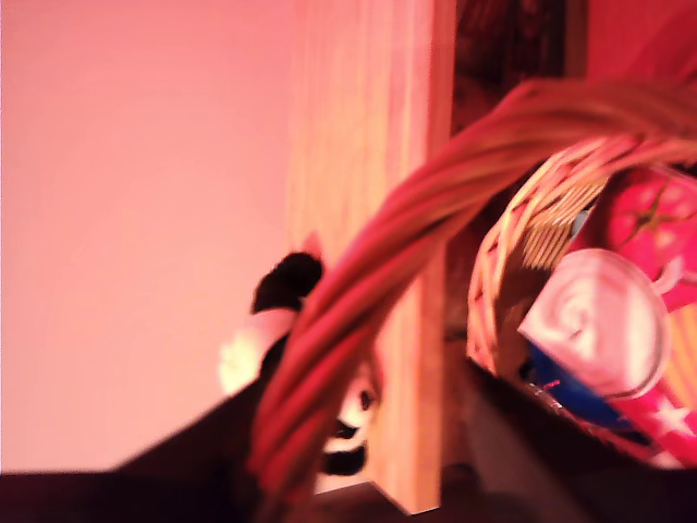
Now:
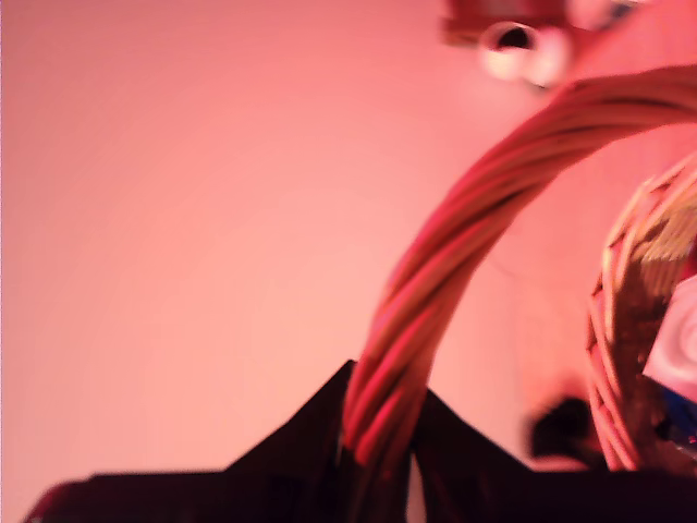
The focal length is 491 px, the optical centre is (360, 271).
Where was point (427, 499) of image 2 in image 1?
on the gripper
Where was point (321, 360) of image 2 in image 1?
[48, 211]
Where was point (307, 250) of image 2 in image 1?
[30, 79]
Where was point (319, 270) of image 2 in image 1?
[46, 105]
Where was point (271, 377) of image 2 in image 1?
out of view
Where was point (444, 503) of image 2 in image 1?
on the gripper
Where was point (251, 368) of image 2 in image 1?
out of view
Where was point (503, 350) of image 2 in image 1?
[274, 208]
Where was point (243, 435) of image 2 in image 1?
out of view
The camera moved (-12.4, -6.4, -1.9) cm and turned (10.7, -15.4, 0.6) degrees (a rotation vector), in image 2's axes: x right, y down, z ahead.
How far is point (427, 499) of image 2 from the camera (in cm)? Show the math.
In image 1: it moves with the camera, so can't triangulate
Depth ≈ 8.6 cm
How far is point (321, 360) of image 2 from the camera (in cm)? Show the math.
In image 1: (48, 211)
Lens distortion: small
Without the rotation = (48, 211) rotated by (-10.7, 15.4, -0.6) degrees = (211, 307)
Disparity in x = 211 − 321 = -110 px
Pixels from centre = 211 − 360 = -149 px
Depth = (focal length × move right − pixels from centre × move ahead) / disparity = (491 × (-12.4) − (-149) × (-1.9)) / (-110) = (-6088.4 − 283.1) / (-110) = -6371.5 / (-110) = 57.9 cm
